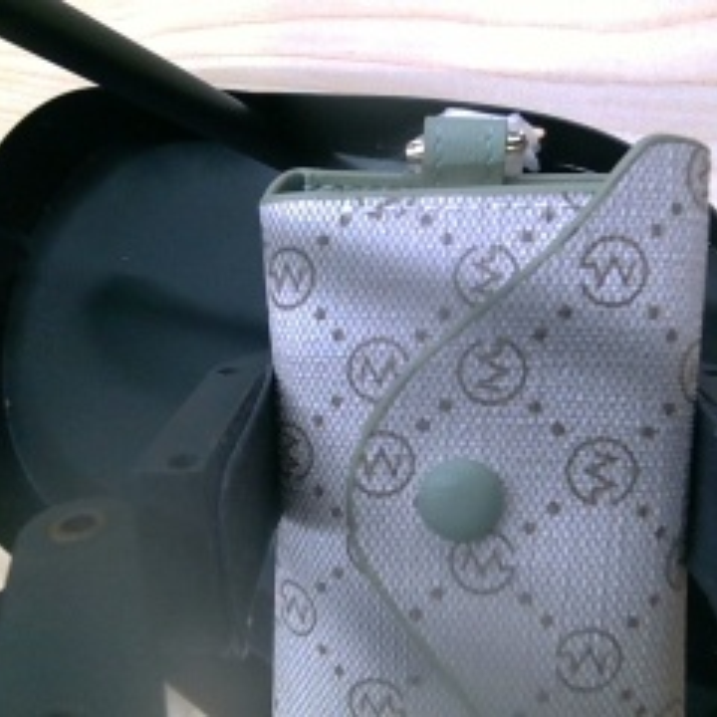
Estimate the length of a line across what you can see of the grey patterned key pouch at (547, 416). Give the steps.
Real size ≈ 5.2 cm
Edge pixels: (282, 416), (691, 416)
Size in the image = 691 - 282 = 409 px
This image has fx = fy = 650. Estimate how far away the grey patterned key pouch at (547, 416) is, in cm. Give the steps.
Depth = focal length * real size / size in the image = 650 * 5.2 / 409 = 8.3 cm
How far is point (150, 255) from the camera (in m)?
0.231
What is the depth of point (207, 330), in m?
0.211
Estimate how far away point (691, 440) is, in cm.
8.4
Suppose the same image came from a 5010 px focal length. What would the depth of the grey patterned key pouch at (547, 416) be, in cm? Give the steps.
Depth = focal length * real size / size in the image = 5010 * 5.2 / 409 = 63.7 cm
